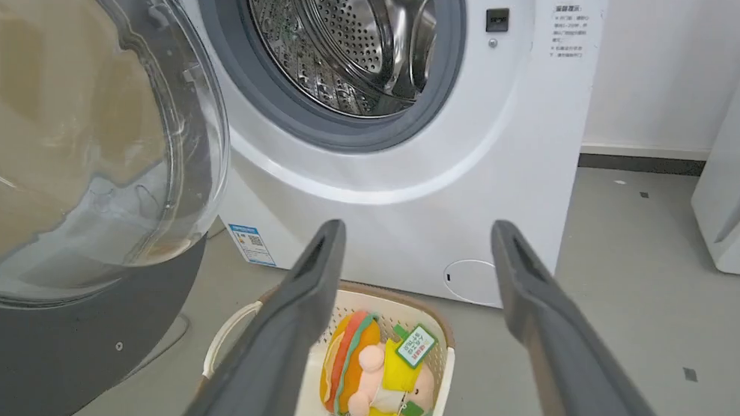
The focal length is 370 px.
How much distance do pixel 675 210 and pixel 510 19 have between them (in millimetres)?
695

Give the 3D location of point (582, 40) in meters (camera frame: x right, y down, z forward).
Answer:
(0.196, -0.157, 0.321)

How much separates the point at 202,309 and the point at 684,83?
1.121 metres

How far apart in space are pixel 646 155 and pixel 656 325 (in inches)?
18.27

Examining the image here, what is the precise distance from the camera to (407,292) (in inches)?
27.50

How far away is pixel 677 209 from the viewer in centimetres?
74.6

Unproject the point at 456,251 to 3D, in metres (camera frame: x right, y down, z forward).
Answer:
(0.134, 0.066, 0.563)

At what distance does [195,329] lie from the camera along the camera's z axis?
0.756m

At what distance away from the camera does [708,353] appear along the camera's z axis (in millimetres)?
506

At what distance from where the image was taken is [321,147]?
0.558m

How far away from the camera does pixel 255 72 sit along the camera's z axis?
1.797ft

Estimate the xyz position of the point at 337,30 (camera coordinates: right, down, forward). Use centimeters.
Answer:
(-6.6, -36.4, 76.4)

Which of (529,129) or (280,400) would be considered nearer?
(280,400)

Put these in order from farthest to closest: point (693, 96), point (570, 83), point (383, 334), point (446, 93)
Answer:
point (693, 96) → point (383, 334) → point (446, 93) → point (570, 83)

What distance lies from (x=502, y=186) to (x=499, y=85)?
5.00 inches

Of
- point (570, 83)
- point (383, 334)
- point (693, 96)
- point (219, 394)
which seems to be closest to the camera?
point (219, 394)

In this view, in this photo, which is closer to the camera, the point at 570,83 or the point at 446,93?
the point at 570,83

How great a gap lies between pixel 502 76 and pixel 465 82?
42 mm

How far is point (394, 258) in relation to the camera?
63.1cm

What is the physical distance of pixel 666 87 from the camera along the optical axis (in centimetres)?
72.5

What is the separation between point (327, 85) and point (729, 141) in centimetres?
74.4

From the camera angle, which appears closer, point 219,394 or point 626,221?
point 219,394

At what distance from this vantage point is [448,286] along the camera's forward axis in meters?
0.625
